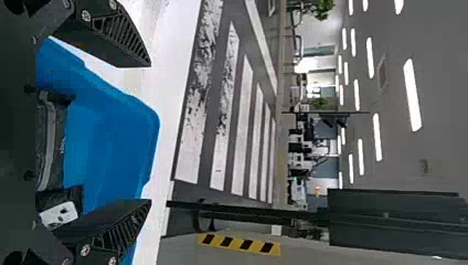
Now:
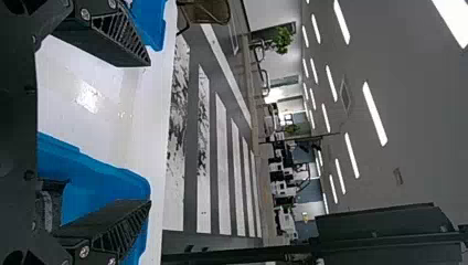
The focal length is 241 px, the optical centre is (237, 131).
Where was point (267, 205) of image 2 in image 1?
[281, 174]
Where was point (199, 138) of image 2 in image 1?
[221, 98]
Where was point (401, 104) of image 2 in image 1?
[446, 88]
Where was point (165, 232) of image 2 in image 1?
[177, 182]
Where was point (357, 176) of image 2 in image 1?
[379, 159]
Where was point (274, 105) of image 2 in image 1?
[303, 75]
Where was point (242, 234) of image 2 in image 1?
[253, 197]
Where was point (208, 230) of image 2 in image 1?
[220, 187]
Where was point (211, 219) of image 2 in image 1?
[225, 177]
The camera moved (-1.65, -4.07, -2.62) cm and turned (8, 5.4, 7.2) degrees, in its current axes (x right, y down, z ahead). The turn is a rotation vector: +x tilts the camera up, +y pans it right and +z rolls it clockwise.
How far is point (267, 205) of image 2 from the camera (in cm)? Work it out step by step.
In image 1: (281, 174)
Lens distortion: small
With the camera's turn undone = (281, 174) rotated by (-8, -5.4, -7.2) degrees = (266, 204)
Shift in x = 266 - 267 = -1 px, too small to triangulate
Depth ≈ 713.1 cm
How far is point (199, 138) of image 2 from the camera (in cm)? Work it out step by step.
In image 1: (221, 98)
Lens distortion: small
With the camera's turn undone = (221, 98) rotated by (-8, -5.4, -7.2) degrees = (196, 135)
Shift in x = 196 - 199 = -3 px, too small to triangulate
Depth ≈ 298.2 cm
